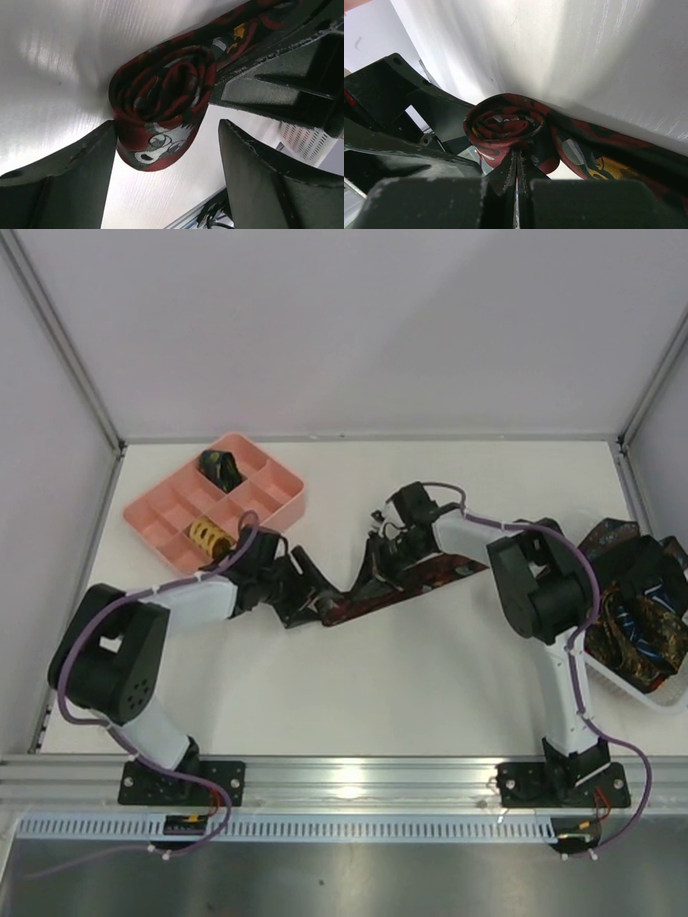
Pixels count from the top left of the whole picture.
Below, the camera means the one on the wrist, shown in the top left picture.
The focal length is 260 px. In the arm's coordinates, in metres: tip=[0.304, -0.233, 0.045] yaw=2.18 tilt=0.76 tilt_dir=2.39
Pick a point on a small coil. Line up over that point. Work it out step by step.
Small coil: pixel (157, 99)
Spot straight below the gripper: (163, 121)
Offset right in the image ~ 0.002 m
Offset up in the image ~ 0.010 m
Image right, in the arm's axes = (cos(yaw), sin(yaw)) = (cos(2.18), sin(2.18)) = (-0.572, 0.820)
Image up, in the arm's axes = (-sin(yaw), cos(yaw)) = (-0.820, -0.572)
Move = offset right * image right + offset up * image up = 0.002 * (-0.572, 0.820) + 0.010 * (-0.820, -0.572) = (-0.009, -0.004) m
Target = tip + move = (0.304, -0.233) + (-0.009, -0.004) = (0.295, -0.237) m
Length of the move = sqrt((-0.009)**2 + (-0.004)**2) = 0.010 m
Lined up before the move (within 0.02 m)? 0.010 < 0.02, so yes
